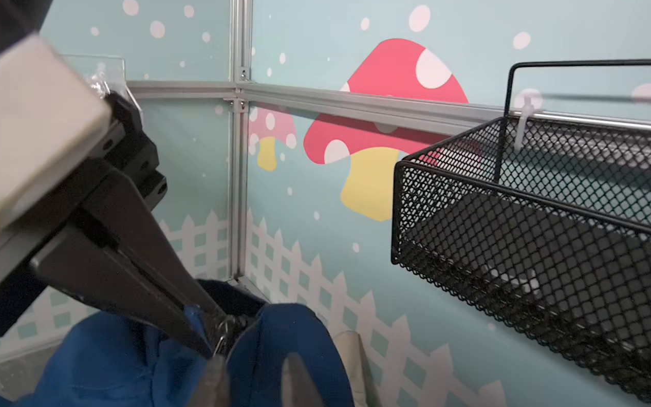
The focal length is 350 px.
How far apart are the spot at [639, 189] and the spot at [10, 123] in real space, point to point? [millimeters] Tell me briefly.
Somewhere around 388 millimeters.
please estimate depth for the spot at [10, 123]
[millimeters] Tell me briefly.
55 millimeters, roughly.
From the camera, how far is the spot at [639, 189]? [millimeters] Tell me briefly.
Maybe 313 millimeters.
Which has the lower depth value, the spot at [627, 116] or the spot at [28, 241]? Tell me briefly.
The spot at [28, 241], by the look of it.
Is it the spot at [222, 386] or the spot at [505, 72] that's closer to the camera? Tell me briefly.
The spot at [222, 386] is the nearer one.
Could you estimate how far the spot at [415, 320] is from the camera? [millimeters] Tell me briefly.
It's 517 millimeters away.
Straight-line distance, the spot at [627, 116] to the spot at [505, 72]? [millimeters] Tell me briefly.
It comes to 102 millimeters.
